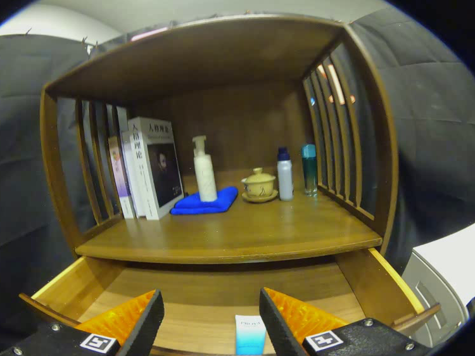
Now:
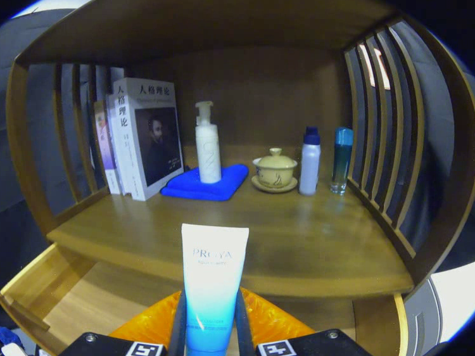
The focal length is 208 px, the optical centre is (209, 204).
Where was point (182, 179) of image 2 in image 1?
[186, 201]
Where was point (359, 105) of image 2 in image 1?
[317, 123]
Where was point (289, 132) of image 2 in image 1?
[265, 155]
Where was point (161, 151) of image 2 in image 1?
[166, 180]
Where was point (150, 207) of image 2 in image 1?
[162, 224]
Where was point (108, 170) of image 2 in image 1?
[123, 197]
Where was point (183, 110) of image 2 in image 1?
[179, 145]
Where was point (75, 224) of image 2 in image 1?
[100, 240]
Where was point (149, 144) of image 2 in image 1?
[158, 173]
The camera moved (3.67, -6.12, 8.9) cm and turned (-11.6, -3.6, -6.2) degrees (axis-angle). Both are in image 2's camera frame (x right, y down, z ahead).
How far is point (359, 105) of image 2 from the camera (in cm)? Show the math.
Same point in image 1: (317, 123)
Lens distortion: too large to triangulate
Estimated depth ~ 27.5 cm
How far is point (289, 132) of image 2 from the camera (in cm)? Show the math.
Same point in image 1: (265, 155)
Lens distortion: too large to triangulate
Estimated depth ~ 39.8 cm
